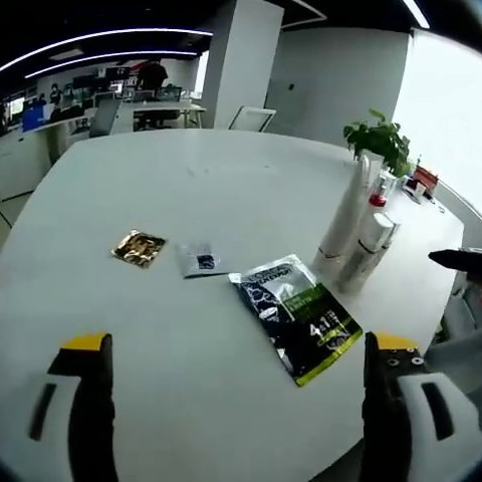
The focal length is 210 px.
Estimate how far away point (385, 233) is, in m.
0.21
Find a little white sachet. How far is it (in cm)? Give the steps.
Location: (200, 261)
Endpoints: (180, 262), (219, 256)
Size in pixels = √((219 - 180)² + (262 - 256)²) = 39 px
True size ≈ 5.5 cm
Depth = focal length · true size / size in pixels = 210 · 5.5 / 39 = 29.6 cm
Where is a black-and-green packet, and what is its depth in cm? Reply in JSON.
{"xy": [309, 328], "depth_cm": 22.3}
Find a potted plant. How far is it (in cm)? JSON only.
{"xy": [381, 138], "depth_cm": 72.6}
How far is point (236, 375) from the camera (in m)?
0.18
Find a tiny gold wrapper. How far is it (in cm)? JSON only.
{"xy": [138, 248], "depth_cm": 28.1}
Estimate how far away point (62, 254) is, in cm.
24.1
